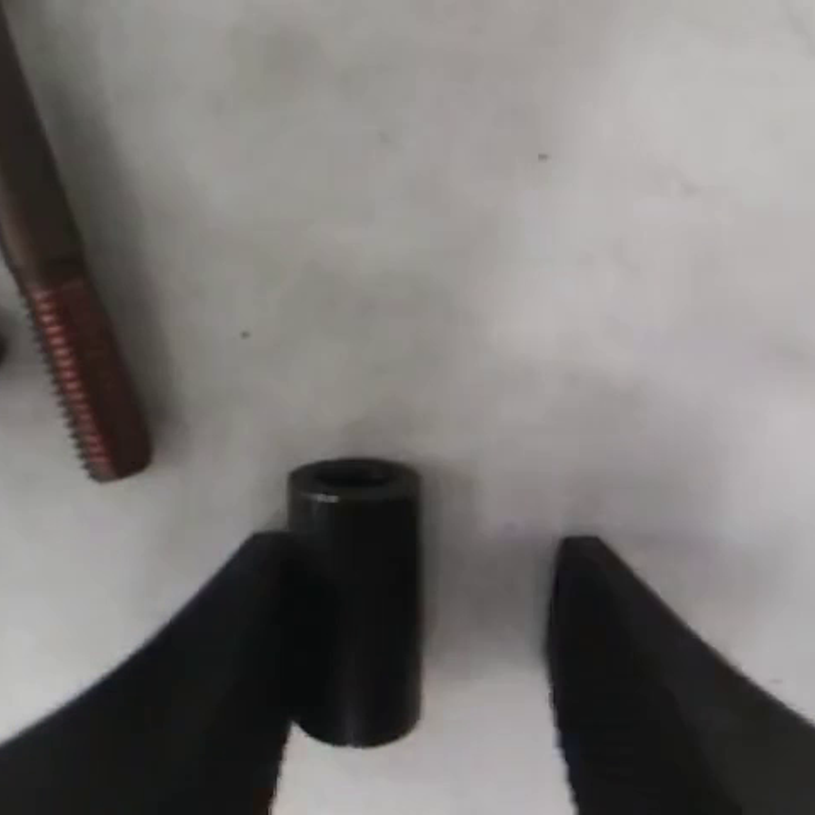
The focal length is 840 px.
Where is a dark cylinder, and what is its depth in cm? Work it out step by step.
Pixel: (354, 508)
Endpoints: (353, 459), (360, 746)
Size in the image = sqrt((360 - 353)^2 + (746 - 459)^2) = 287 px
Real size ≈ 3.6 cm
Distance from the camera = focal length * real size / size in the image = 840 * 3.6 / 287 = 10.5 cm
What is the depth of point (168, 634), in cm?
8.7
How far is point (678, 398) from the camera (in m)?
0.116
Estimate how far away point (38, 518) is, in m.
0.116
